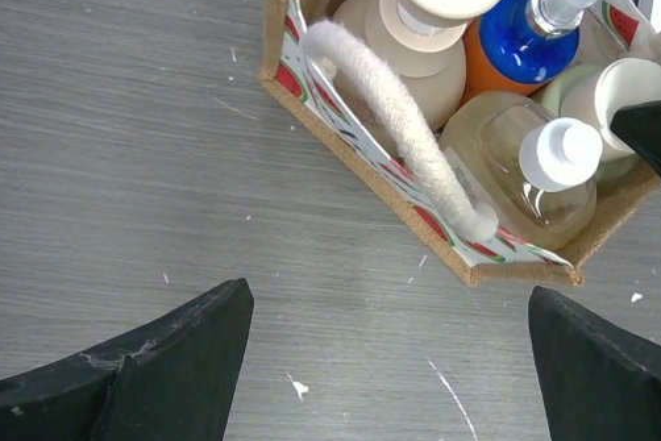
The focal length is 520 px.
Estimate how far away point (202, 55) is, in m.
0.368
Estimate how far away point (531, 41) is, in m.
0.259
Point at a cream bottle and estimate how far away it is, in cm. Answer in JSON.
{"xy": [523, 161], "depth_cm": 22.8}
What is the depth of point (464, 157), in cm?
25.4
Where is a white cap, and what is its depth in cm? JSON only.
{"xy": [561, 152], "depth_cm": 21.4}
